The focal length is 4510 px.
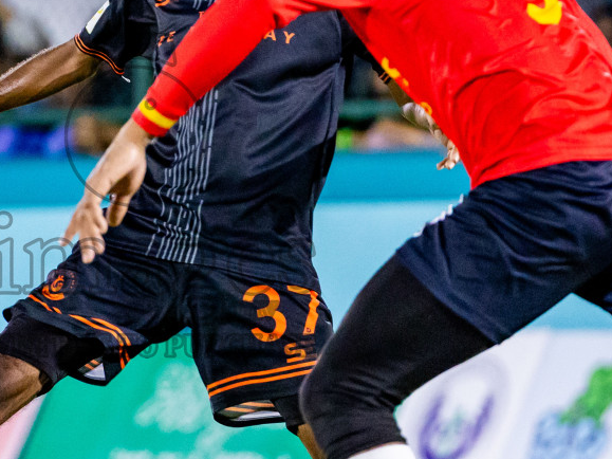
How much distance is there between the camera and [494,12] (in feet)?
30.1

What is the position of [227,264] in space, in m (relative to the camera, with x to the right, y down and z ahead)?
(-0.20, 0.09, 11.38)

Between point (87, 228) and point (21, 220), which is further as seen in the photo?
point (21, 220)

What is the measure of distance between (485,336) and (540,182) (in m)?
0.33

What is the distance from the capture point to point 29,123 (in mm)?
26581

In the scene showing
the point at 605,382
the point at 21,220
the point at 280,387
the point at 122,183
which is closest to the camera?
the point at 122,183

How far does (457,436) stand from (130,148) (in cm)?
1210

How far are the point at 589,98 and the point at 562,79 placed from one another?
8 cm

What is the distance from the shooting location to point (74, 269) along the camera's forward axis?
37.2 feet

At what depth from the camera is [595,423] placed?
2053 centimetres

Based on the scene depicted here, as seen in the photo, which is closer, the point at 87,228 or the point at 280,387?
the point at 87,228

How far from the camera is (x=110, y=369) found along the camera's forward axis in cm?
1128

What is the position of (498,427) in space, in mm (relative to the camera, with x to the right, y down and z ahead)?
(889, 917, 20893)

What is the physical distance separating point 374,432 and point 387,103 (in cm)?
1549

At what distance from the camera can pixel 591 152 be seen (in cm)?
915

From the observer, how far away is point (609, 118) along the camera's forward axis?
9.27 metres

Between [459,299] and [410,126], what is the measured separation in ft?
53.2

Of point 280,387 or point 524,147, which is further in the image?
point 280,387

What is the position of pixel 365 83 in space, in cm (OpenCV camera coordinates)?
(34, -83, 2560)

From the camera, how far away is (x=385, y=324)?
355 inches

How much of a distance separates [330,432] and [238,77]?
2579 mm

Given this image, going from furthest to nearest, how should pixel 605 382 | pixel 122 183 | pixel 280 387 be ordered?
pixel 605 382 → pixel 280 387 → pixel 122 183

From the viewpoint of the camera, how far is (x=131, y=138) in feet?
29.6
